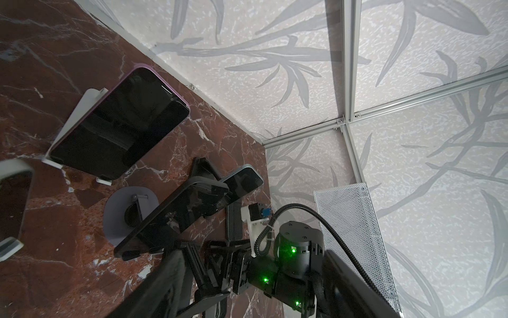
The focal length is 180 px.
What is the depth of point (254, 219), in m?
0.351
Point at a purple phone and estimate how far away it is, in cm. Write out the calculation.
Pixel: (141, 109)
Opposite edges: (79, 170), (168, 84)
Apparent size = √((168 - 79)² + (170 - 84)²) = 124 px
True size ≈ 14.5 cm
Distance = focal length × true size / apparent size = 180 × 14.5 / 124 = 21.0 cm
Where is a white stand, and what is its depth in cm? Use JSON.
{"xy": [92, 95], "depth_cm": 25.2}
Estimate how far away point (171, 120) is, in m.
0.219
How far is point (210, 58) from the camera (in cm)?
43.8
